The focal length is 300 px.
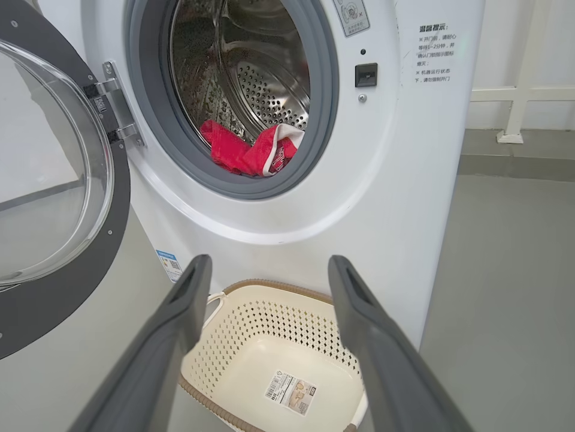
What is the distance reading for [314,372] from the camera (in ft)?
1.782

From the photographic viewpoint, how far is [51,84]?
40.6 cm

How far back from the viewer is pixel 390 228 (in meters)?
0.400

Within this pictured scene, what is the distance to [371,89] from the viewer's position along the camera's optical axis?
0.341 m

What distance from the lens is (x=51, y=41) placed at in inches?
15.84

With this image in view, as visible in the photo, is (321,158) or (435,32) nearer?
(435,32)

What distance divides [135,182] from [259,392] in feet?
1.617

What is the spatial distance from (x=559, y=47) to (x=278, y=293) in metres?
1.185

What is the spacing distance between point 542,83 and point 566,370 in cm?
97.7

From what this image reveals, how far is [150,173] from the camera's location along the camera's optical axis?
0.580 m

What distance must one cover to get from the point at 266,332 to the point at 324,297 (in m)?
0.185

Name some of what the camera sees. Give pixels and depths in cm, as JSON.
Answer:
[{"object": "clothes", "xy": [243, 153], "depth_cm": 55.2}, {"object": "white railing", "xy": [524, 90], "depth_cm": 105.2}]

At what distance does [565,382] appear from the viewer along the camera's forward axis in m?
0.482

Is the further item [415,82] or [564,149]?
[564,149]

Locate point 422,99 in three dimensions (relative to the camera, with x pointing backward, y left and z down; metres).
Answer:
(-0.309, -0.132, -0.114)

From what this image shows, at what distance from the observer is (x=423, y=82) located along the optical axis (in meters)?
0.302

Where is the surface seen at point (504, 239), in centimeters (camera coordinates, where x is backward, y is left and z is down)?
(-80.6, -56.5, 6.2)

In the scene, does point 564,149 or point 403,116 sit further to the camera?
point 564,149
